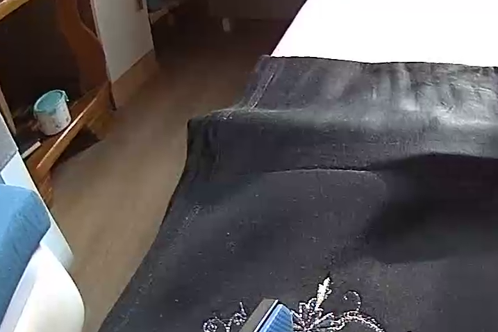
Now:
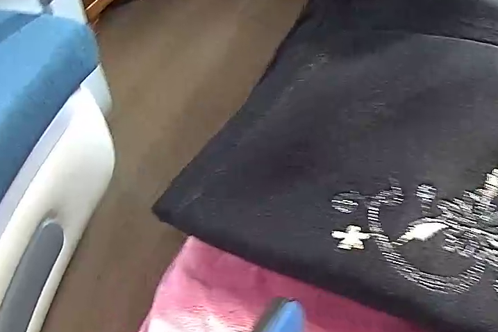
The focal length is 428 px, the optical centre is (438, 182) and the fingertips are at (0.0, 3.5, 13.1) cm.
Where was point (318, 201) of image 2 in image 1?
[197, 327]
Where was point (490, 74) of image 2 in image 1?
[320, 197]
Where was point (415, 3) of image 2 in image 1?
[262, 144]
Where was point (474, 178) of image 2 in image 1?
[310, 289]
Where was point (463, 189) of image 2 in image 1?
[299, 301]
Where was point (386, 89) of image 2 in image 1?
[241, 228]
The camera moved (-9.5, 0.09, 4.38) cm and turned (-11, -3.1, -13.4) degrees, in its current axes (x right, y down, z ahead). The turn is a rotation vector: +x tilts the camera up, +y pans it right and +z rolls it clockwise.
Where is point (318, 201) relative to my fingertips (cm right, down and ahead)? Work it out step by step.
In image 1: (197, 327)
Lens distortion: too large to triangulate
Depth: about 19.7 cm
Right of the camera: about -5.7 cm
Down from the camera: about 0.9 cm
Offset = (right, down, depth) - fingertips = (-5.7, 0.9, 19.7) - (0.0, 3.5, 13.1) = (-5.7, -2.6, 6.6) cm
Would closing now pinch that exact spot? no
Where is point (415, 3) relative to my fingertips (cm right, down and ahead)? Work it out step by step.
In image 1: (262, 144)
Lens distortion: too large to triangulate
Depth: about 28.4 cm
Right of the camera: about -1.6 cm
Down from the camera: about -12.7 cm
Offset = (right, down, depth) - fingertips = (-1.6, -12.7, 28.4) - (0.0, 3.5, 13.1) = (-1.6, -16.2, 15.3) cm
Would closing now pinch that exact spot? no
